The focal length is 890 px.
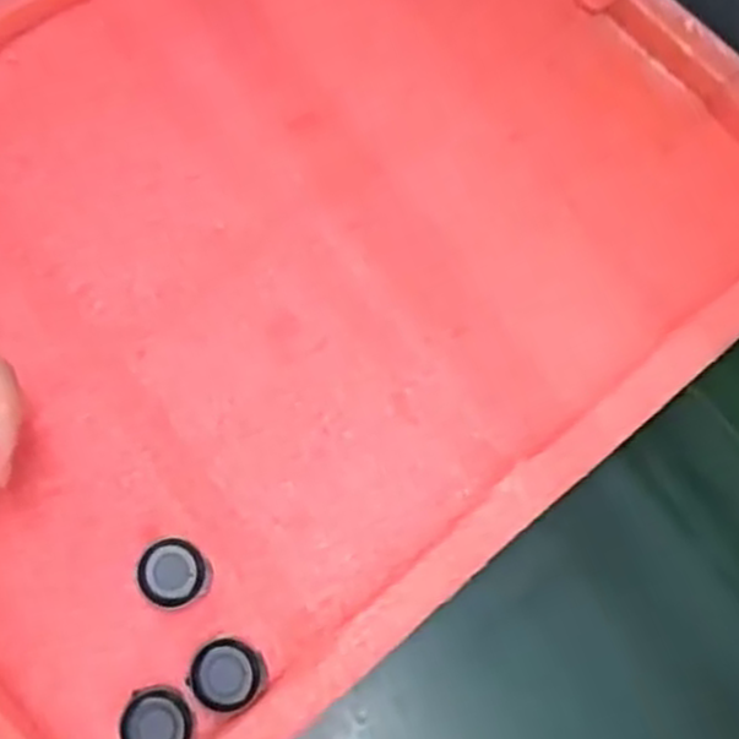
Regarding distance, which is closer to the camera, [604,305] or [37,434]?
[37,434]

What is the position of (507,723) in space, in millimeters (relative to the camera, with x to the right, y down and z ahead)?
(61, 158, 411)

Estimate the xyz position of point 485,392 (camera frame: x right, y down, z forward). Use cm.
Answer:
(5.3, 1.1, 42.1)

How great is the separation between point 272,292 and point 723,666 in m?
0.264

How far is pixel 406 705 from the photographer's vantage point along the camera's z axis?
404 mm

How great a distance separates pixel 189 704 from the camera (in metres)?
0.367

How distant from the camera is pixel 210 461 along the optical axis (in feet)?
1.310

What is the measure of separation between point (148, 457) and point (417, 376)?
129 millimetres

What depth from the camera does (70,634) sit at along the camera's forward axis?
37.1 centimetres

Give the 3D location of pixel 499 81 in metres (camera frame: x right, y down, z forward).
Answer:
(0.067, -0.150, 0.466)

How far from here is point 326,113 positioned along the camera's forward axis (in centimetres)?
45.4

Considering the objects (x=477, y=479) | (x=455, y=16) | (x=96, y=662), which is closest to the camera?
(x=96, y=662)

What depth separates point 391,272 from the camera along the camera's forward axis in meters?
0.430

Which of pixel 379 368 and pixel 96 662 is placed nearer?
pixel 96 662

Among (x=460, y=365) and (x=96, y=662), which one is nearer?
(x=96, y=662)

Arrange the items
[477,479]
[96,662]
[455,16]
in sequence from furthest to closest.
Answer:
1. [455,16]
2. [477,479]
3. [96,662]

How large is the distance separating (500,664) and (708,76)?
0.305 meters

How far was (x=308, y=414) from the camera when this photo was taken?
410 millimetres

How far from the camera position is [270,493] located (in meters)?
0.399

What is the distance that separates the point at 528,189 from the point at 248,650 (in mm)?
256

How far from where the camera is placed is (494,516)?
39.2 centimetres

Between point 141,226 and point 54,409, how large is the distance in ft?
0.324

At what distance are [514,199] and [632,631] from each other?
0.210m
